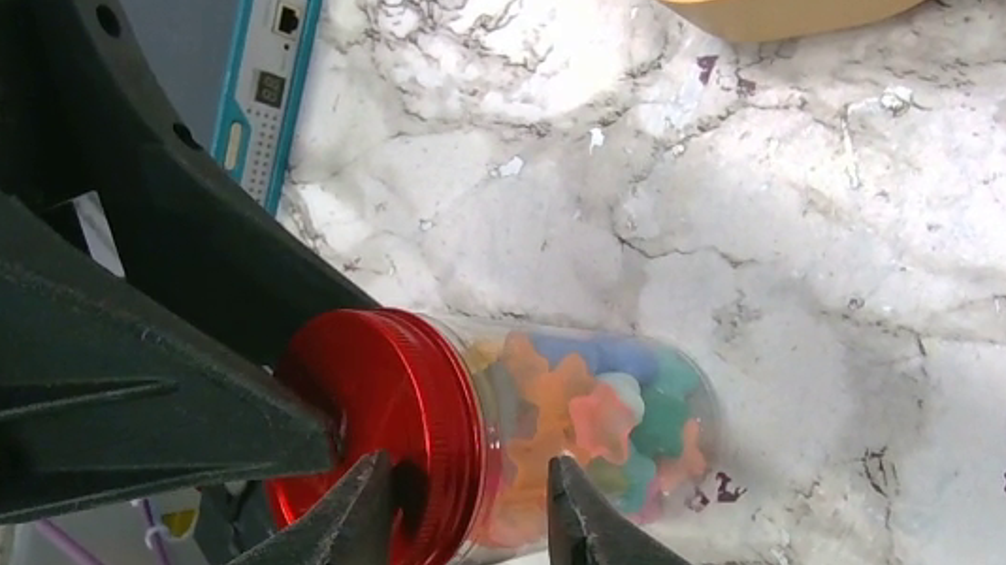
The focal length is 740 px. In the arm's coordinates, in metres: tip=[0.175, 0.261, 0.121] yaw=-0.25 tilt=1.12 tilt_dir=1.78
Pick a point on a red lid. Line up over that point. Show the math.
Red lid: pixel (379, 371)
Where the gripper would land: (482, 474)
Gap right in the picture ≈ -0.017 m
Gap up in the picture ≈ 0.022 m
Picture right, in the arm's axes = (cos(yaw), sin(yaw)) = (cos(-0.25), sin(-0.25)) = (0.969, -0.247)
Picture up, in the arm's axes = (-sin(yaw), cos(yaw)) = (0.247, 0.969)
Move = gap right * picture right + gap up * picture up = -0.017 * (0.969, -0.247) + 0.022 * (0.247, 0.969) = (-0.011, 0.026) m
New position = tip + move = (0.175, 0.261) + (-0.011, 0.026) = (0.164, 0.287) m
Length of the move = sqrt((-0.011)^2 + 0.026^2) = 0.028 m
Already lined up (within 0.02 m)? 0.028 >= 0.02, so no
